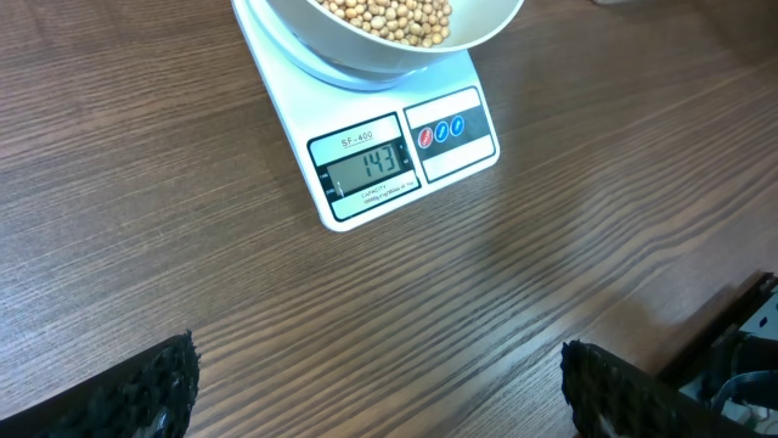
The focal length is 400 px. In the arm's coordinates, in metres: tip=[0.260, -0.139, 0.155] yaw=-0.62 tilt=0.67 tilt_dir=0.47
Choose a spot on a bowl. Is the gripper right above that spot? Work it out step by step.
Bowl: pixel (344, 44)
Where the gripper would land: (295, 303)
Error right in the image: about 0.007 m
Error up in the image: about 0.131 m
Image right, in the arm's axes = (cos(yaw), sin(yaw)) = (cos(-0.62), sin(-0.62)) = (0.814, -0.581)
Image up, in the arm's axes = (-sin(yaw), cos(yaw)) = (0.581, 0.814)
Move = error right * image right + error up * image up = 0.007 * (0.814, -0.581) + 0.131 * (0.581, 0.814) = (0.082, 0.103) m
Goal = tip + move = (0.260, -0.139) + (0.082, 0.103) = (0.342, -0.036) m
Distance to move = sqrt(0.082^2 + 0.103^2) = 0.132 m
Lined up (within 0.02 m)? 0.132 >= 0.02, so no
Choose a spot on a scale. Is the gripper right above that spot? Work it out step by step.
Scale: pixel (393, 135)
Where the gripper would land: (295, 303)
Error right in the image: about 0.058 m
Error up in the image: about 0.113 m
Image right, in the arm's axes = (cos(yaw), sin(yaw)) = (cos(-0.62), sin(-0.62)) = (0.814, -0.581)
Image up, in the arm's axes = (-sin(yaw), cos(yaw)) = (0.581, 0.814)
Move = error right * image right + error up * image up = 0.058 * (0.814, -0.581) + 0.113 * (0.581, 0.814) = (0.113, 0.058) m
Goal = tip + move = (0.260, -0.139) + (0.113, 0.058) = (0.373, -0.081) m
Distance to move = sqrt(0.113^2 + 0.058^2) = 0.127 m
Lined up (within 0.02 m)? 0.127 >= 0.02, so no
